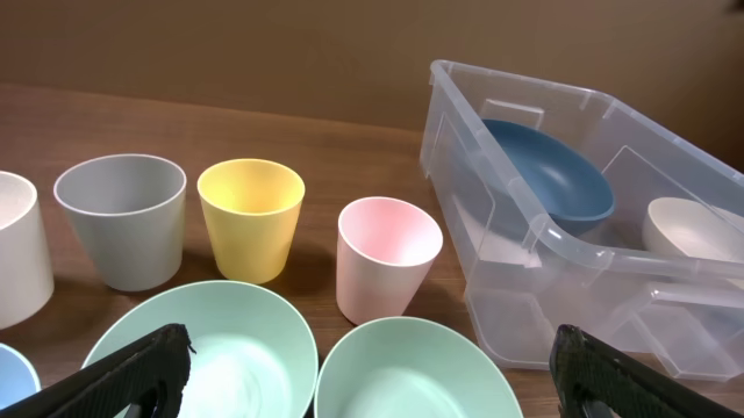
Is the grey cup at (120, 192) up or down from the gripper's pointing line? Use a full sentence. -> For pointing at the grey cup at (120, 192), the required vertical shift in the end effector's frame is down.
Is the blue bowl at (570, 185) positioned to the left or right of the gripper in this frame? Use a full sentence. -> In this image, the blue bowl at (570, 185) sits on the gripper's right.
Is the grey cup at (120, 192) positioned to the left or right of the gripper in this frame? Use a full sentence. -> In this image, the grey cup at (120, 192) sits on the gripper's left.
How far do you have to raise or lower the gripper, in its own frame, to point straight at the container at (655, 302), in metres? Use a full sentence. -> The up/down move of the end effector in its own frame that lines it up with the container at (655, 302) is 0.09 metres down.
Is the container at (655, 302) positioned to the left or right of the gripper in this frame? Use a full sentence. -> In this image, the container at (655, 302) sits on the gripper's right.
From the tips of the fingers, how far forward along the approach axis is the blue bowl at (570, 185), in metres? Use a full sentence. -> In the gripper's forward direction, the gap from the tips to the blue bowl at (570, 185) measures 0.36 metres.
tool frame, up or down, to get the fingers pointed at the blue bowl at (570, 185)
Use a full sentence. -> To aim directly at the blue bowl at (570, 185), the end effector must shift, in its own frame, down.
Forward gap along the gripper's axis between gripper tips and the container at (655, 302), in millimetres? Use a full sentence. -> Ignoring sideways offset, the container at (655, 302) is ahead of the fingertips along the gripper's pointing direction by 122 millimetres.
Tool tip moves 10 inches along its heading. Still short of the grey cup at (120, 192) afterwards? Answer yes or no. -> no
